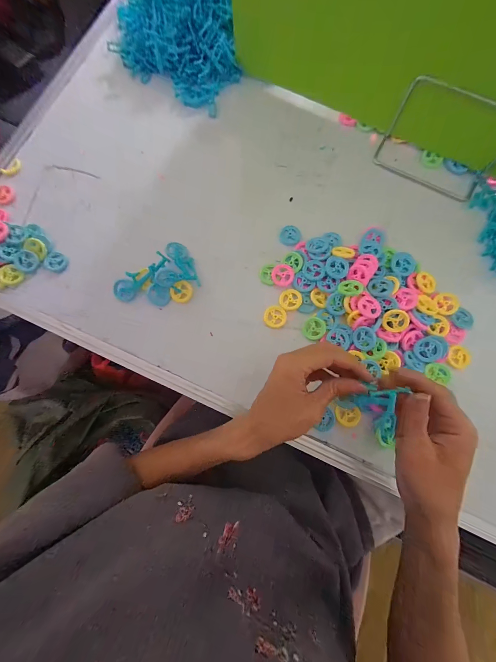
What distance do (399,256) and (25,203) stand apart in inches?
21.43

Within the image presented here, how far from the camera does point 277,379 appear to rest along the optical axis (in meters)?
0.248

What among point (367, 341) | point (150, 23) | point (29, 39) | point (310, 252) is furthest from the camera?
point (29, 39)

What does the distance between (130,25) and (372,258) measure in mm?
530

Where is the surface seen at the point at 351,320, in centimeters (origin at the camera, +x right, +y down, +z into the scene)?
(13.2, -1.4, 32.6)

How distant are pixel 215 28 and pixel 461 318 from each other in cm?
54.9

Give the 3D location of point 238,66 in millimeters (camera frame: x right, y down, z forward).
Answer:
(-14, -415, 398)

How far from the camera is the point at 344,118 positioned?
393mm

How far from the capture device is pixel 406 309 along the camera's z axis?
316mm

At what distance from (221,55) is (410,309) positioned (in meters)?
0.474

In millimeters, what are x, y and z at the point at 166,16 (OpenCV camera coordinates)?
(-119, -464, 376)

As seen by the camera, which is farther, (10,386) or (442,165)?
(10,386)

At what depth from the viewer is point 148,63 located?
0.415 metres

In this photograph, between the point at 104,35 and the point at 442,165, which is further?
the point at 104,35

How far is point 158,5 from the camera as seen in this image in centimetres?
37.4

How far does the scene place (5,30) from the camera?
68.2cm

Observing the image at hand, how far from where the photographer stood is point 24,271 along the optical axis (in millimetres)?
359

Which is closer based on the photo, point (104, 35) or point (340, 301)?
point (340, 301)

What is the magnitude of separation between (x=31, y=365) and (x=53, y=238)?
35.2 cm

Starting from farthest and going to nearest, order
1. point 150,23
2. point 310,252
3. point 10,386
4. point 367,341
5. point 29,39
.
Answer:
1. point 29,39
2. point 10,386
3. point 150,23
4. point 310,252
5. point 367,341

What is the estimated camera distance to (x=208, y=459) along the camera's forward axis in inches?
9.89

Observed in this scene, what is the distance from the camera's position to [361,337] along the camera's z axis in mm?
318

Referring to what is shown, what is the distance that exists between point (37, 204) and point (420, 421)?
0.555 meters
